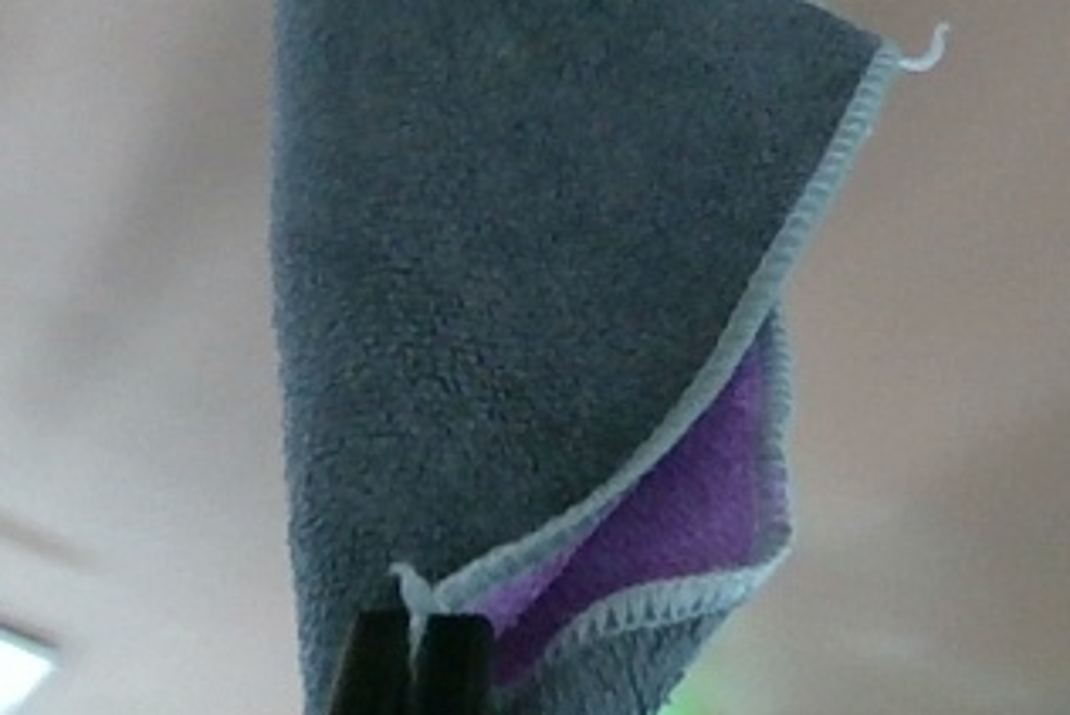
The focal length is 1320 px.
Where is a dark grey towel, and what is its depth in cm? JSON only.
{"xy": [573, 133], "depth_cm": 20.5}
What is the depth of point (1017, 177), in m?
0.531
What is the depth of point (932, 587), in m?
0.721
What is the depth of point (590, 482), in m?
0.169
